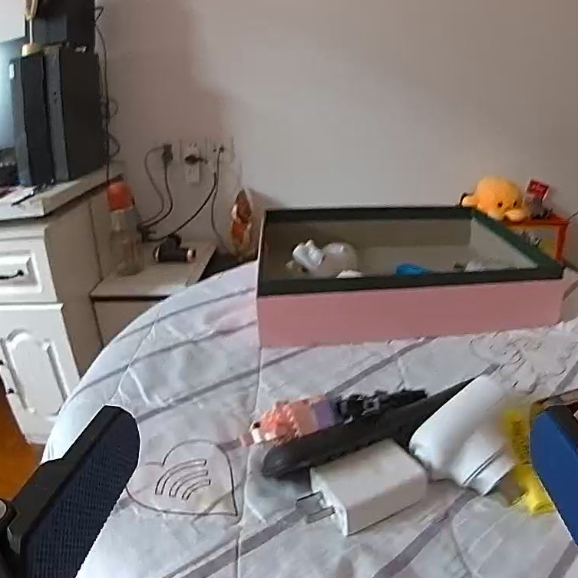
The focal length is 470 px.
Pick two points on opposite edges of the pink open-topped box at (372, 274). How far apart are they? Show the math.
Real size ≈ 28.0 cm
Edge pixels: (258, 279), (559, 266)
Size in the image = √((559 - 258)² + (279 - 266)²) = 301 px
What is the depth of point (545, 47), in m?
1.36
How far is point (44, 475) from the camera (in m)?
0.07
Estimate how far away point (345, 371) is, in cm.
35.6
